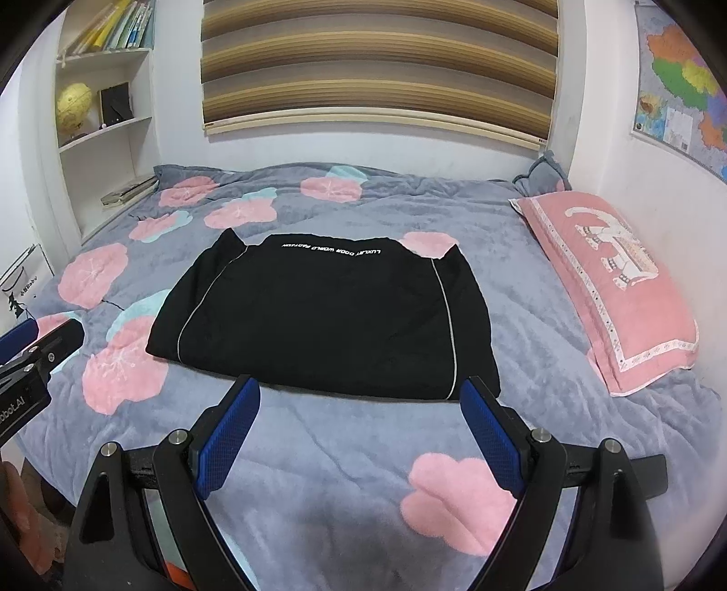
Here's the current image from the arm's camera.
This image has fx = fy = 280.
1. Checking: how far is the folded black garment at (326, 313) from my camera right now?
396 mm.
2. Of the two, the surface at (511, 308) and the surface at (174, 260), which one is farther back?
The surface at (174, 260).
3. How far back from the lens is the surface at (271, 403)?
341 mm.
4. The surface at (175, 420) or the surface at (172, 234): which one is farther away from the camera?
The surface at (172, 234).
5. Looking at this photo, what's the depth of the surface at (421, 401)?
349 mm.
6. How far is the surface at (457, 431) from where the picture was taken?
313 mm.
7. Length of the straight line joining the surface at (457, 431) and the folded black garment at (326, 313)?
238 mm.
